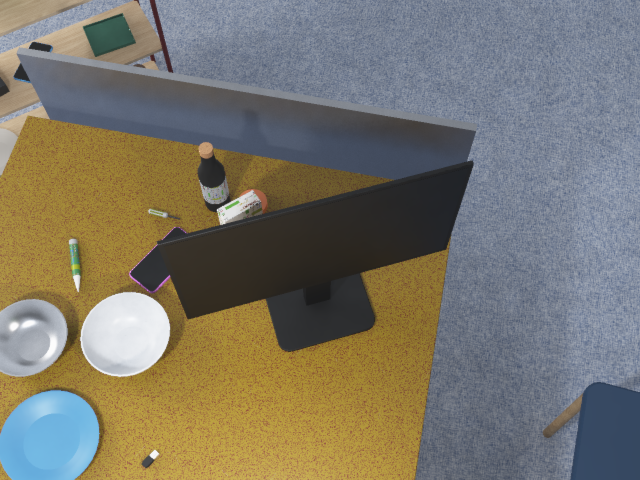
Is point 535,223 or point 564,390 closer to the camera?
point 564,390

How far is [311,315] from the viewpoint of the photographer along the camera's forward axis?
1786mm

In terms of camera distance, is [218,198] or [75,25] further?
[75,25]

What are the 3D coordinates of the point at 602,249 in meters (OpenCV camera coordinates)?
(0.943, 0.032, 2.710)

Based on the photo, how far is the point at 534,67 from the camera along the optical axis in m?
3.047

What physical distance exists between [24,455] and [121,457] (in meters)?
0.197

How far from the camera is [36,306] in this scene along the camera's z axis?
1.765 meters

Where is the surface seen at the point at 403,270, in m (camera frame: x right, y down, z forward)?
(0.190, 0.069, 1.846)

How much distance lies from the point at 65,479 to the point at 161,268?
1.610 ft

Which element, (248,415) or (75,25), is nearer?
(248,415)

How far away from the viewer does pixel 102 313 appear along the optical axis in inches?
69.13

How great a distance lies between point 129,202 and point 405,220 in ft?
2.393

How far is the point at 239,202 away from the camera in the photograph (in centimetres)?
172.6

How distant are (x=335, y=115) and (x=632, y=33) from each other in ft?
5.768

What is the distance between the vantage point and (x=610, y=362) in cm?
253.6

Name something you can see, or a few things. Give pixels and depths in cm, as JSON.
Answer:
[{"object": "bowl", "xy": [125, 334], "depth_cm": 177.2}, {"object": "marker", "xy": [75, 262], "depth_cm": 183.4}]

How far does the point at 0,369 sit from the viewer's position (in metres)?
1.686

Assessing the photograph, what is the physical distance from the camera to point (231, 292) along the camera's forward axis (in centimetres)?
159.1
